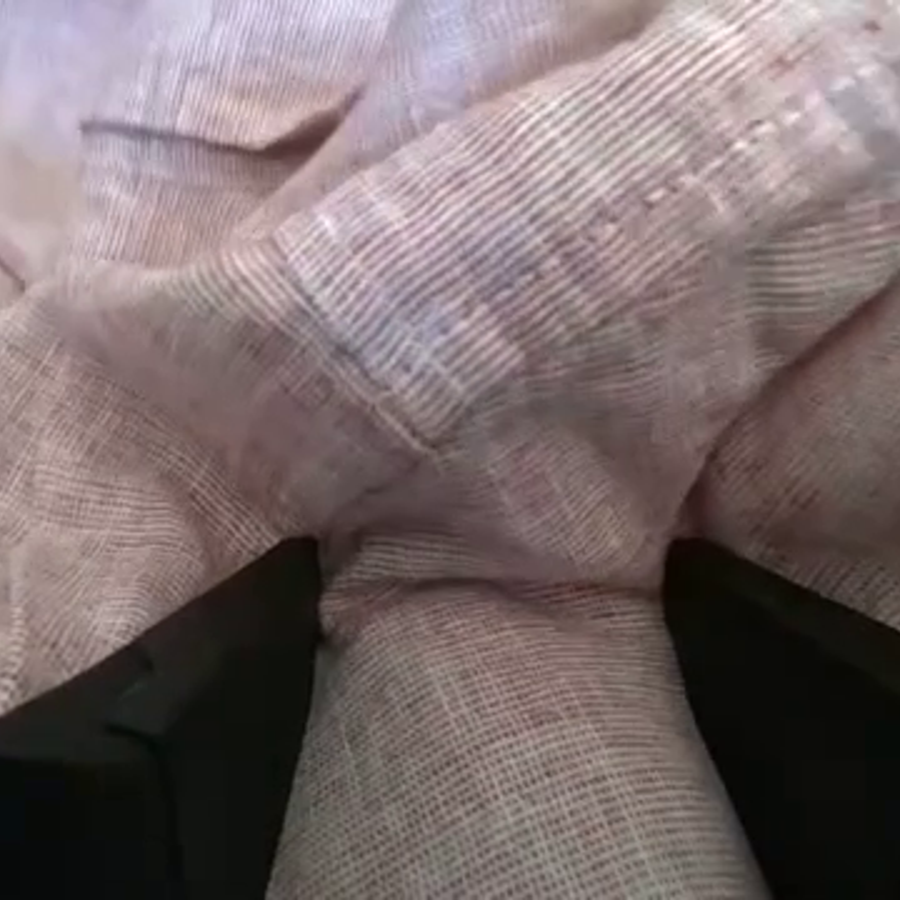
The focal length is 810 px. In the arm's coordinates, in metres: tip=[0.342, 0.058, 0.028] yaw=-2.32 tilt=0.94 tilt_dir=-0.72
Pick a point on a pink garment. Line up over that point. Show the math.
Pink garment: at (488, 501)
Where the gripper would land: (504, 588)
Error right in the image: about -0.002 m
Error up in the image: about 0.001 m
Image right, in the arm's axes = (cos(yaw), sin(yaw)) = (cos(-2.32), sin(-2.32)) = (-0.681, -0.732)
Image up, in the arm's axes = (-sin(yaw), cos(yaw)) = (0.732, -0.681)
Move = error right * image right + error up * image up = -0.002 * (-0.681, -0.732) + 0.001 * (0.732, -0.681) = (0.002, 0.001) m
Target = tip + move = (0.342, 0.058) + (0.002, 0.001) = (0.344, 0.059) m
Length of the move = sqrt(0.002^2 + 0.001^2) = 0.002 m
Lined up already (within 0.02 m)? 0.002 < 0.02, so yes
